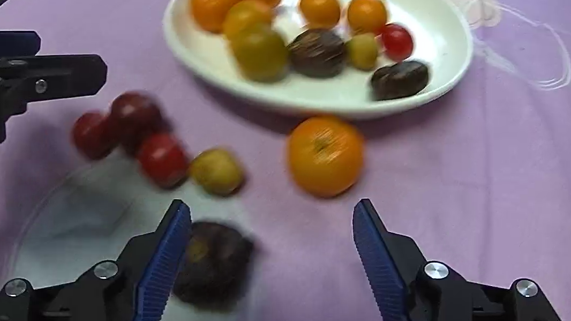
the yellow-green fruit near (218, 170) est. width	2.8 cm
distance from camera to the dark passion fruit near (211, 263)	13.6 cm
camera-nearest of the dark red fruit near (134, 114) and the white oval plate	the dark red fruit
